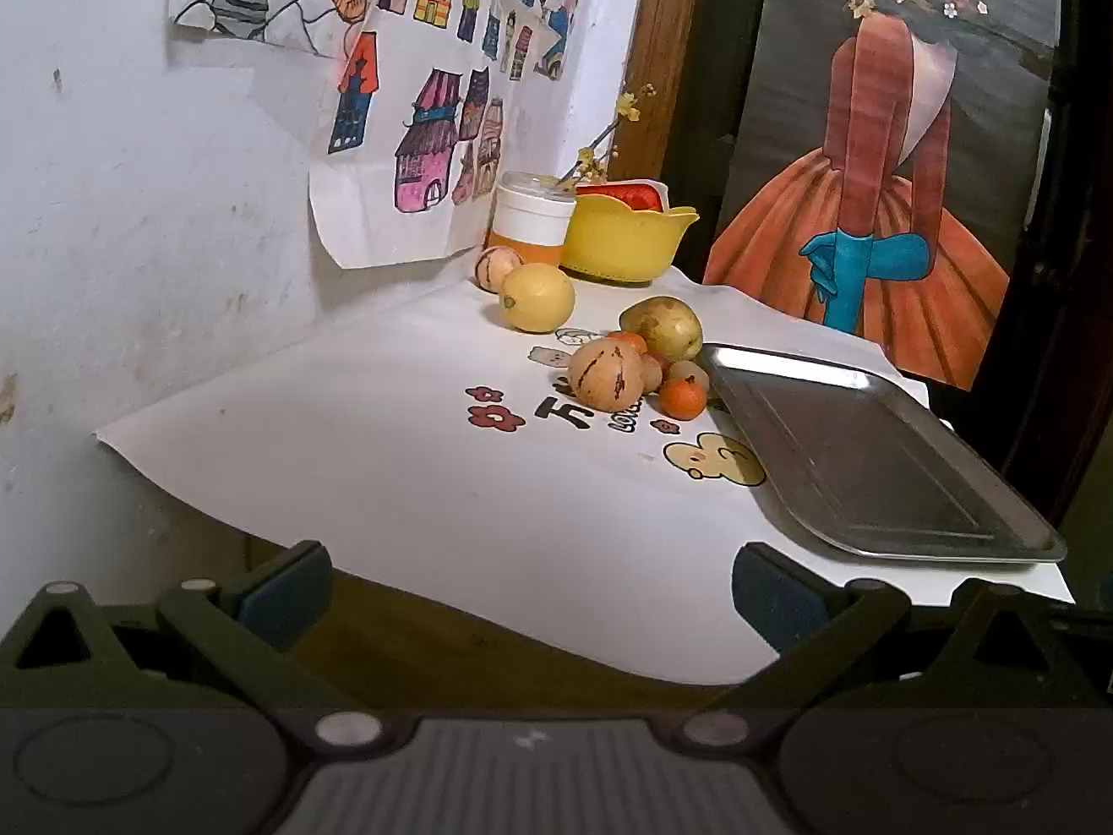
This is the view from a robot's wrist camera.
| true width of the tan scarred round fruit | 4.4 centimeters |
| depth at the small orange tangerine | 37.7 centimeters |
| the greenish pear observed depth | 45.0 centimeters |
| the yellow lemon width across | 5.9 centimeters |
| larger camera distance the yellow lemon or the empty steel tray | the yellow lemon |
